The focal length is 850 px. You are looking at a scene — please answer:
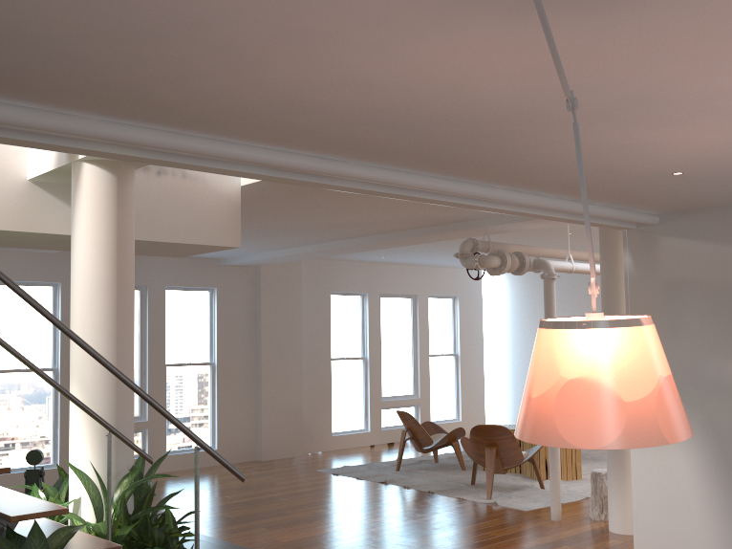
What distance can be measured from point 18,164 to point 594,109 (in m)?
3.62

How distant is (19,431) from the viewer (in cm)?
968

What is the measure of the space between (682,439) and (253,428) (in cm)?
1037

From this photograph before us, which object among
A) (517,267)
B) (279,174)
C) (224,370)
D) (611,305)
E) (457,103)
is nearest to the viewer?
(457,103)

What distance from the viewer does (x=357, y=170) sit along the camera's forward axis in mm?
3584

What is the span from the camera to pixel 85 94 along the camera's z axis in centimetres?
260

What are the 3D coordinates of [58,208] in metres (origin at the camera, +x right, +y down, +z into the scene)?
(-1.85, -0.40, 5.23)

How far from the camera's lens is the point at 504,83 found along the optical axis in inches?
98.9

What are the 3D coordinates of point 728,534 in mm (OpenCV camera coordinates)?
(2089, 1495, 4775)

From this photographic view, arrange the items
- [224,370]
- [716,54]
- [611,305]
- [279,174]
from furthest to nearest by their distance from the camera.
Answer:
[224,370] → [611,305] → [279,174] → [716,54]

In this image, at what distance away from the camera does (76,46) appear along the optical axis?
86.2 inches

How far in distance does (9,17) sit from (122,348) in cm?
278

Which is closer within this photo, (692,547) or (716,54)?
(716,54)

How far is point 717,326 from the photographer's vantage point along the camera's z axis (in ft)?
16.0

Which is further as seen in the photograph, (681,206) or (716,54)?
(681,206)

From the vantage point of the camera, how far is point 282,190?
20.6 feet

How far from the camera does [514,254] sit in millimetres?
7410

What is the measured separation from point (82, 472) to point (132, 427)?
379 mm

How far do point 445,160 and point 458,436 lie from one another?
7153 millimetres

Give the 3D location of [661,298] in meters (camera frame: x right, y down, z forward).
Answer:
(1.83, 0.15, 5.16)

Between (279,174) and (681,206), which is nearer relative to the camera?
(279,174)

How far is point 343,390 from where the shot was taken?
12.8 m

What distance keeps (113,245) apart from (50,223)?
85 cm
